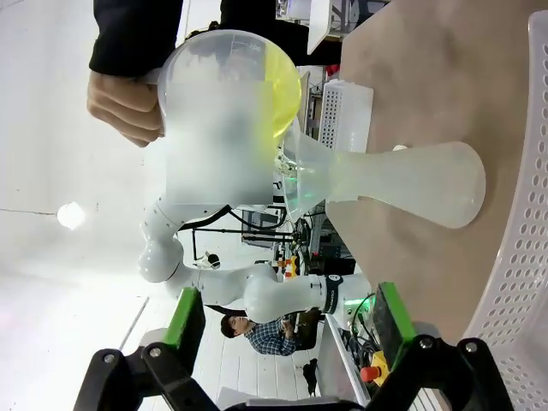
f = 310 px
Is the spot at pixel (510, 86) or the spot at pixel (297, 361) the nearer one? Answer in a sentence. The nearer to the camera, of the spot at pixel (510, 86) and the spot at pixel (297, 361), is the spot at pixel (510, 86).
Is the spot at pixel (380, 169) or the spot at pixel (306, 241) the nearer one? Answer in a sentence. The nearer to the camera, of the spot at pixel (380, 169) and the spot at pixel (306, 241), is the spot at pixel (380, 169).
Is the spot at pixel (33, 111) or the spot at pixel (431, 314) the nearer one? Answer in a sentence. The nearer to the camera, of the spot at pixel (33, 111) and the spot at pixel (431, 314), is the spot at pixel (431, 314).
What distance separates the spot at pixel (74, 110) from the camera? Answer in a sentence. From where the picture was taken, the spot at pixel (74, 110) is about 371 cm away.
